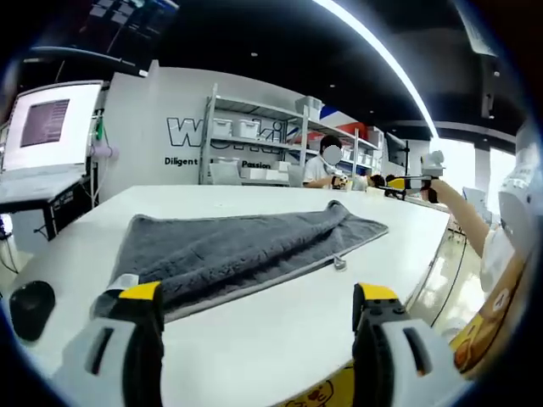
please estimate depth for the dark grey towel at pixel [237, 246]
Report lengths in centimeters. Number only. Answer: 30.4
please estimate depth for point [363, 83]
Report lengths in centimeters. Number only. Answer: 241.3
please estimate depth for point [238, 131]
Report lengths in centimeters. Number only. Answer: 215.9
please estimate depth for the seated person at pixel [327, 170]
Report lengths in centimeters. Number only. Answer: 179.6
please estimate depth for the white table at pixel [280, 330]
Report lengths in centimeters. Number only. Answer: 15.1
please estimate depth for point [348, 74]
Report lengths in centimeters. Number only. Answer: 224.0
